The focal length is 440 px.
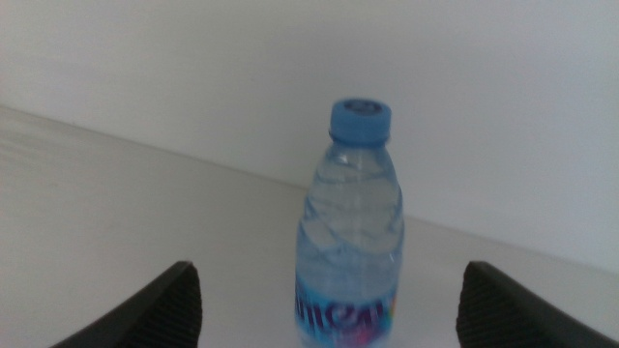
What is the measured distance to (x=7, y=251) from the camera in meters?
0.359

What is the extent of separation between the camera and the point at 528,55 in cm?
32.6

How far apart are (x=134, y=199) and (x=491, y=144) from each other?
34.3 cm

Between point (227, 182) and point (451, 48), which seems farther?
point (227, 182)

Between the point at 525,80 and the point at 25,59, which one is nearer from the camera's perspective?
the point at 525,80

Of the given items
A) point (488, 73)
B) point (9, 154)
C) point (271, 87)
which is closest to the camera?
point (488, 73)

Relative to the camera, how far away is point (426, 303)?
1.096ft

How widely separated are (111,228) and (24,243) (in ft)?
0.222

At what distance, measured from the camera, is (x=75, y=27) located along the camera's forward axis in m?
0.527

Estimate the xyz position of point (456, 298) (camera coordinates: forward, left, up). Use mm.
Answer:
(341, -113, -97)

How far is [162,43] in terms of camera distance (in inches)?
18.79

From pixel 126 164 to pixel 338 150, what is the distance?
0.358 meters

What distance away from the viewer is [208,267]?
0.362 metres

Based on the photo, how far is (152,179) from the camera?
485 millimetres

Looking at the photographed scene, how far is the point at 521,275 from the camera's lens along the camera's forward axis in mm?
367

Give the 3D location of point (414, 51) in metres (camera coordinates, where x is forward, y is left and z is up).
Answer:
(0.361, -0.086, 0.100)

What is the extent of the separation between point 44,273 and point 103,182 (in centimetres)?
14.4

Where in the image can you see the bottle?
[352,232]
